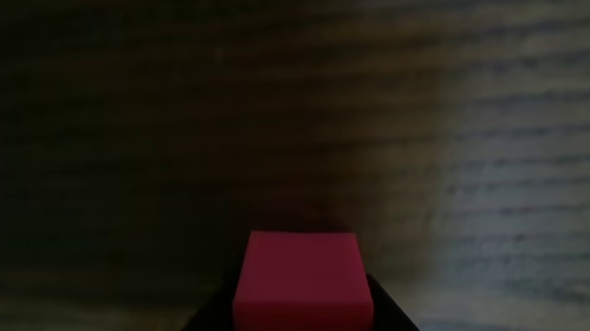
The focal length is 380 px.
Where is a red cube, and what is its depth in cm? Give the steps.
Pixel: (303, 304)
Edges: (234, 298), (370, 298)
Span in pixels = 370 - 234 = 136 px
Real span ≈ 2.6 cm
Distance from the camera = focal length · real span / span in pixels = 380 · 2.6 / 136 = 7.3 cm
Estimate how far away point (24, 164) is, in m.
0.093
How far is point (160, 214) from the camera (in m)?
0.096
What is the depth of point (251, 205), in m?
0.096
